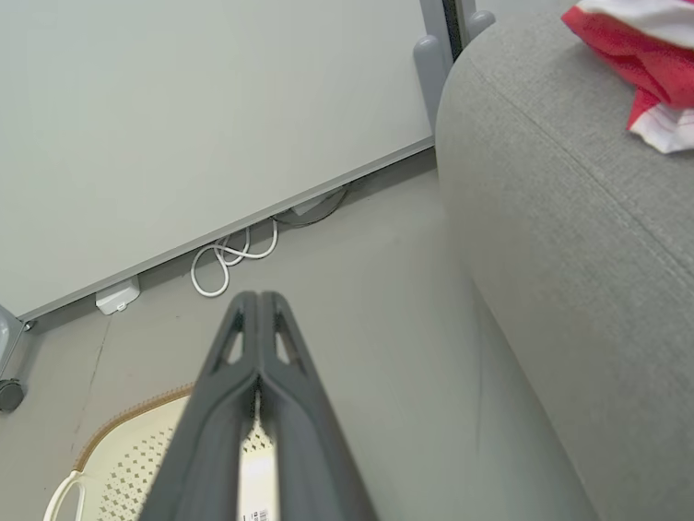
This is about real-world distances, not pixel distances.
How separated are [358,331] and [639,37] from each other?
48.1cm

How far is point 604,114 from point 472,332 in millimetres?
376

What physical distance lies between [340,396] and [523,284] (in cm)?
33.5

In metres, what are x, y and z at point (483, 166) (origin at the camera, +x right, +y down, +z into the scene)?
(0.100, -0.071, 0.367)

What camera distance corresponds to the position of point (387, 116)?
0.76 metres

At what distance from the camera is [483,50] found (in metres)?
0.41

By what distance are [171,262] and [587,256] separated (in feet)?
2.78

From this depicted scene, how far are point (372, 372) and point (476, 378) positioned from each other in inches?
5.00

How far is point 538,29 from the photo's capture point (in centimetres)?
37.2

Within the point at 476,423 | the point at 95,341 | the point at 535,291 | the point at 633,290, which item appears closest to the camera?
the point at 633,290

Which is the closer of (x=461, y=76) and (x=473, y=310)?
(x=461, y=76)

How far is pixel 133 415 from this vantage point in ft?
1.54

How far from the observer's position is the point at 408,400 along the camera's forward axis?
56.8cm

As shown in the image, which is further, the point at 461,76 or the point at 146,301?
the point at 146,301

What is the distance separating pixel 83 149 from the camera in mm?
664

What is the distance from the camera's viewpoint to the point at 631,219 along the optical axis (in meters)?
0.24

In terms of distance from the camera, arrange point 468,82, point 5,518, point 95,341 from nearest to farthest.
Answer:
point 468,82, point 5,518, point 95,341

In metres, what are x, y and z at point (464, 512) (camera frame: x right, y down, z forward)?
(0.118, 0.255, 0.467)

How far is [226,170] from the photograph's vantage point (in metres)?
0.75

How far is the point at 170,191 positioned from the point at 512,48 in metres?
0.57

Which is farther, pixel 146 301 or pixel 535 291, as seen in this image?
pixel 146 301

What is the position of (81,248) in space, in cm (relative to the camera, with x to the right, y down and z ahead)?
(-50.1, -2.5, 77.8)

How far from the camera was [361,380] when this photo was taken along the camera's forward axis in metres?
0.61
